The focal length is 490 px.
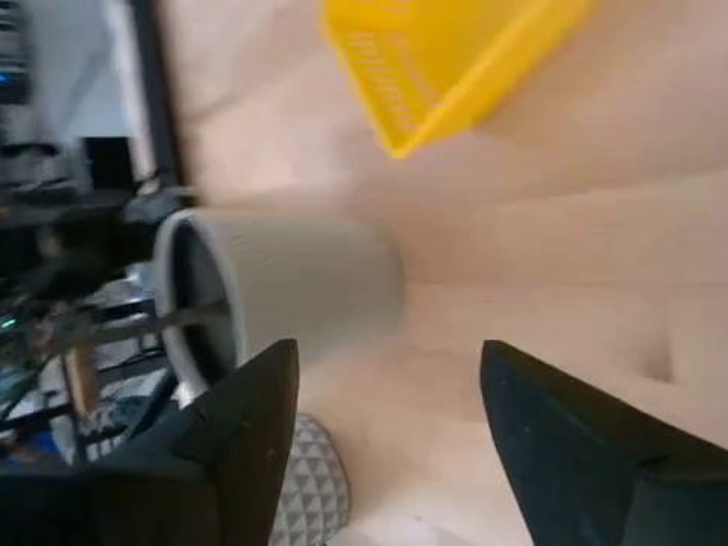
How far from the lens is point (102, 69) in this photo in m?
3.299

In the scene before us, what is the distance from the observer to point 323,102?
15.74 inches

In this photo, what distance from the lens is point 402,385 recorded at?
0.382m

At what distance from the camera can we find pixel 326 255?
1.039 ft

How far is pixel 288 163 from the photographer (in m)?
0.453

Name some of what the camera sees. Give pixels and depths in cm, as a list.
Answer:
- yellow basket (448, 56): 29.9 cm

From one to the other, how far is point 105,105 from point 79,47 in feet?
2.363

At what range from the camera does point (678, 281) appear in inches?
8.89

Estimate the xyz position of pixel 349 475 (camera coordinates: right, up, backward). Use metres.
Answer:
(-0.013, -0.188, -0.458)

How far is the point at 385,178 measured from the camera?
0.359 meters

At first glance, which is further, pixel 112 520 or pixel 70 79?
pixel 70 79

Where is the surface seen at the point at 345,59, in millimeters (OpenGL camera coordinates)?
(-11, 124, -285)

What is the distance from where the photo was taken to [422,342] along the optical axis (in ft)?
1.175

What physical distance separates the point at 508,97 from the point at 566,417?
0.785 ft

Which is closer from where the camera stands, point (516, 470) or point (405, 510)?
point (516, 470)

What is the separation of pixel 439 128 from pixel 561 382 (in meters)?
0.199

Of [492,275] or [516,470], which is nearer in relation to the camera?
[516,470]

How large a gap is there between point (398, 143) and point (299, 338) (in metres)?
0.126
